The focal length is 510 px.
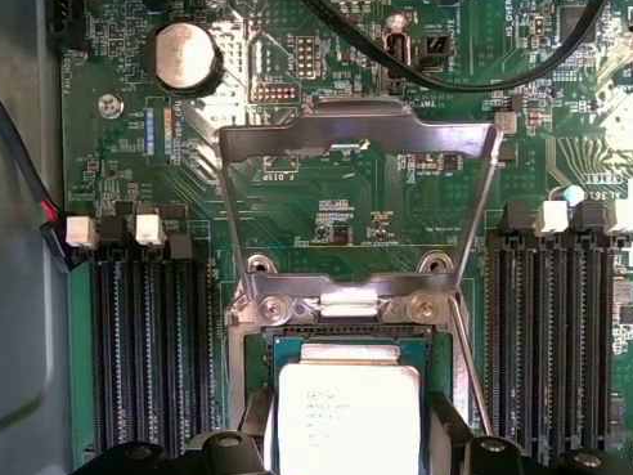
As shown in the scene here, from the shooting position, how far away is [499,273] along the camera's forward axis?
157 mm

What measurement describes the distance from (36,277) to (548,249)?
152 millimetres

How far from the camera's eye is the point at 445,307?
15.5cm

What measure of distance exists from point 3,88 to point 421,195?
124 mm

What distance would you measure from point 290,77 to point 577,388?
0.132 m

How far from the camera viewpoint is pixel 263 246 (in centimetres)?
16.1

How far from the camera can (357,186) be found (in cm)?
16.1

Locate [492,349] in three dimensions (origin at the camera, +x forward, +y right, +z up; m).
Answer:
(0.157, 0.055, -0.035)

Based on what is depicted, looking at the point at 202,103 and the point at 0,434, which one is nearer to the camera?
the point at 0,434

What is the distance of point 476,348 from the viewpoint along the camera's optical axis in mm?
158

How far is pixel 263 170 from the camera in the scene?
16.2cm

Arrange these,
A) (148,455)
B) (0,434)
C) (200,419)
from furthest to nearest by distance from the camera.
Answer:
1. (200,419)
2. (0,434)
3. (148,455)

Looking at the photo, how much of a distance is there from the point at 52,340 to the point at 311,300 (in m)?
0.083

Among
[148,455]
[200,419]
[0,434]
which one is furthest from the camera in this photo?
[200,419]

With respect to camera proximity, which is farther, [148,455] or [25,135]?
[25,135]

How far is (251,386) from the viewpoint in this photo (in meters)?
0.159

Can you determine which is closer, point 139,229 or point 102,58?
point 139,229

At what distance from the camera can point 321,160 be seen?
0.161 metres

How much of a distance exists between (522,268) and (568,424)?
0.168 ft

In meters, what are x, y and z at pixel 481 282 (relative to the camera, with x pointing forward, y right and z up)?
(0.159, 0.052, -0.014)

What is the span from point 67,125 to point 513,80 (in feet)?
0.452

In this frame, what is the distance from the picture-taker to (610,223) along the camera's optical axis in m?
0.145

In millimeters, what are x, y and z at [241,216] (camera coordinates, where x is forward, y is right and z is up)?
(162, -24, 6)
